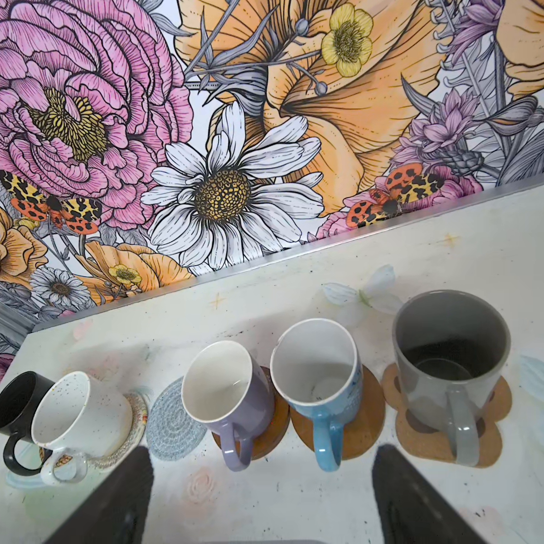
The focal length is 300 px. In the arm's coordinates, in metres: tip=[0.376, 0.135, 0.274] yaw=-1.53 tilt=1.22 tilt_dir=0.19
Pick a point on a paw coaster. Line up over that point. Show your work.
Paw coaster: pixel (490, 448)
Where the gripper would land: (369, 536)
Offset right in the image: about 0.122 m
Offset up in the image: about 0.056 m
Image right, in the arm's axes = (cos(yaw), sin(yaw)) = (cos(-1.53), sin(-1.53)) = (0.041, -0.999)
Image up, in the arm's axes = (-sin(yaw), cos(yaw)) = (0.999, 0.041)
Move = offset right * image right + offset up * image up = 0.122 * (0.041, -0.999) + 0.056 * (0.999, 0.041) = (0.061, -0.120) m
New position = tip + move = (0.376, 0.135) + (0.061, -0.120) = (0.437, 0.015) m
Distance to move = sqrt(0.061^2 + (-0.120)^2) = 0.135 m
Lined up already (within 0.02 m)? 0.135 >= 0.02, so no
